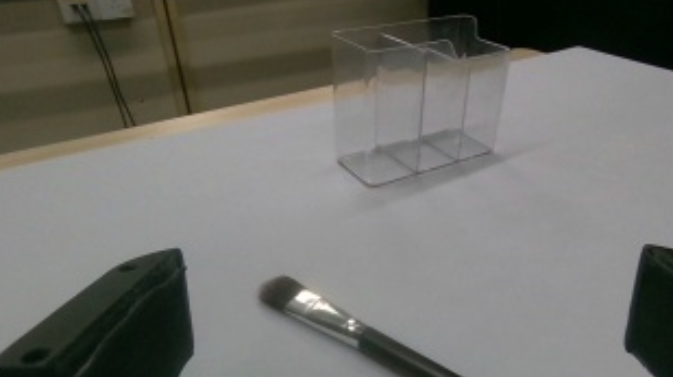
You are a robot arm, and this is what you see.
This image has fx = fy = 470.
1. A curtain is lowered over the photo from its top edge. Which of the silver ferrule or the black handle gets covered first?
the silver ferrule
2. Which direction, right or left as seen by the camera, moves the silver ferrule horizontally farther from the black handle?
left
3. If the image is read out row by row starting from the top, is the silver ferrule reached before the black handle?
yes
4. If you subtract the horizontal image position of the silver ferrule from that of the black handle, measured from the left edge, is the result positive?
yes
